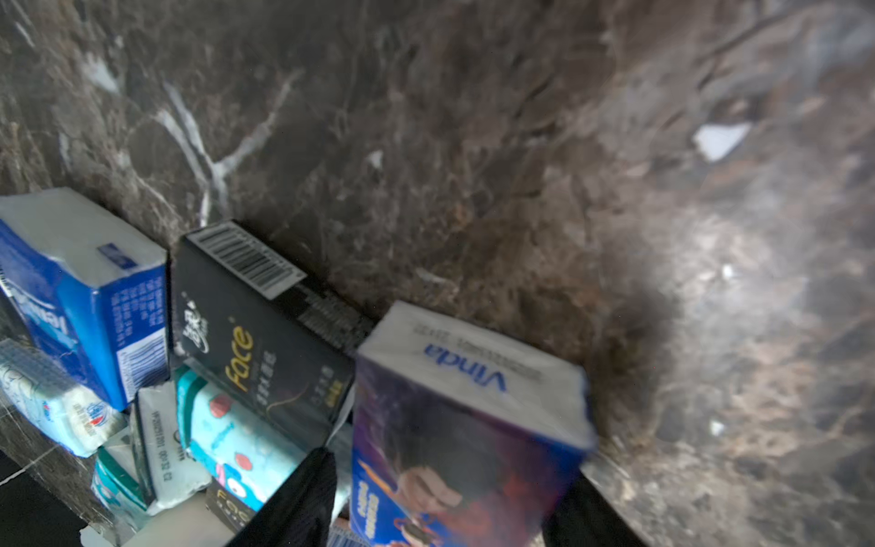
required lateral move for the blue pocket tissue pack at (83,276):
left
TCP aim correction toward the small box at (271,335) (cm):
left: 5 and up: 4
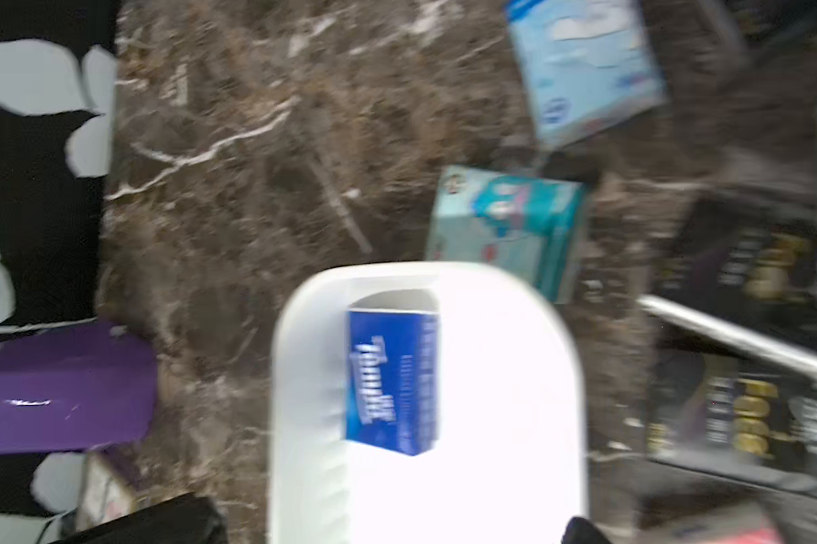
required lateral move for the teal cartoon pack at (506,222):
right
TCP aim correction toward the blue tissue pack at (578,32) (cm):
right: 9 and up: 9
